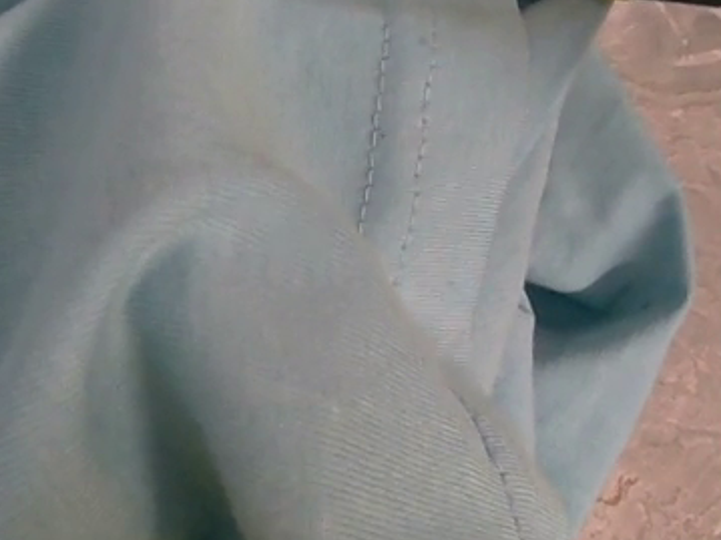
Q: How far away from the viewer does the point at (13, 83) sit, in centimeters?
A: I'd say 9.7 cm.
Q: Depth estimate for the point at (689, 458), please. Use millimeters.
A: 221 mm.
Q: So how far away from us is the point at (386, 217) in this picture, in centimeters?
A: Roughly 10.7 cm.
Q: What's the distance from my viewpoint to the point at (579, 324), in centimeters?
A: Around 16.1 cm.
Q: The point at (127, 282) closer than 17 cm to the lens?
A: yes
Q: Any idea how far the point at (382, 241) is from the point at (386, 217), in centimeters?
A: Around 0.3 cm.
